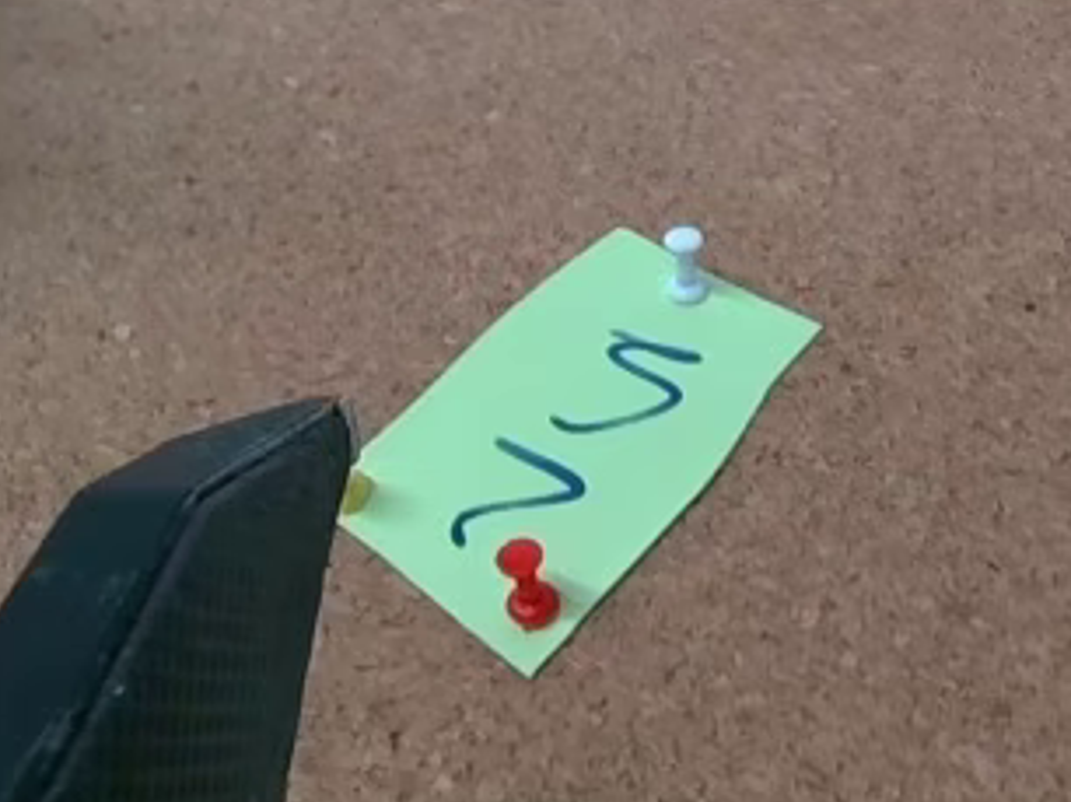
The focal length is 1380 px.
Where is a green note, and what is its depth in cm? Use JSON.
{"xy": [582, 443], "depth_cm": 22.0}
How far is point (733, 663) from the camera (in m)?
0.190
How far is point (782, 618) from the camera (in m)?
0.194
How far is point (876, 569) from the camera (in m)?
0.197
